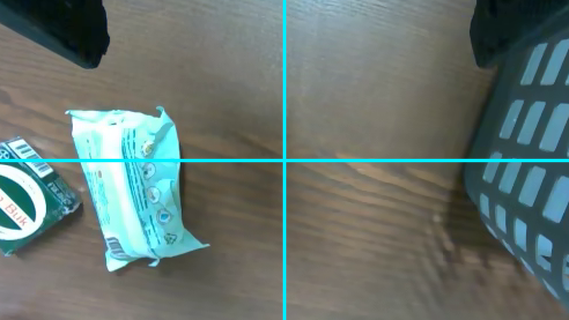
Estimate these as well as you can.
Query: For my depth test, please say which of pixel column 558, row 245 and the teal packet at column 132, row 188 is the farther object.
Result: The more distant is the teal packet at column 132, row 188.
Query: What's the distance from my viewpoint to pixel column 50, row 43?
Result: I'd say 7.9 centimeters.
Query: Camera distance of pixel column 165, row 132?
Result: It's 25.8 centimeters away.
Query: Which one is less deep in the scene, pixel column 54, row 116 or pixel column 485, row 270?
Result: Pixel column 54, row 116, it seems.
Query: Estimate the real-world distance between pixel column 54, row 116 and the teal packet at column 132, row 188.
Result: My estimate is 8.4 centimeters.
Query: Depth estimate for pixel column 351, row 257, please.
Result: 32.2 centimeters or so.
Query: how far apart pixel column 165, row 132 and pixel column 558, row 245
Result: Around 23.8 centimeters, point to point.
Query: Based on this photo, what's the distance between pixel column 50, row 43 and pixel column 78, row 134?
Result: My estimate is 20.3 centimeters.
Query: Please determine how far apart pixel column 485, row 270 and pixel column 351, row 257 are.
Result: Looks like 13.0 centimeters.
